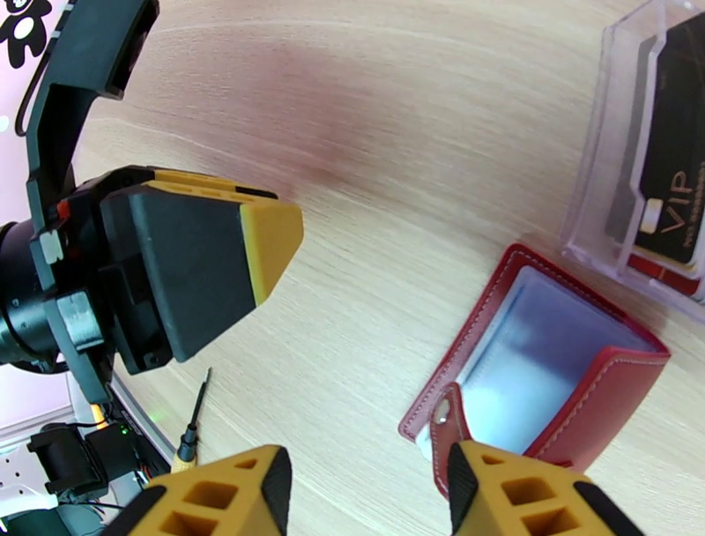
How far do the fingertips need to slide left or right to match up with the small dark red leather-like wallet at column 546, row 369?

2.9 inches right

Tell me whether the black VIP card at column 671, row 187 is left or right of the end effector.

right

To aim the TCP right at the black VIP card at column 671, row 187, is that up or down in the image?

up

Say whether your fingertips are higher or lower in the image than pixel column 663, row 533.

higher

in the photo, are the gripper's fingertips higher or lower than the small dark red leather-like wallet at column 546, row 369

lower

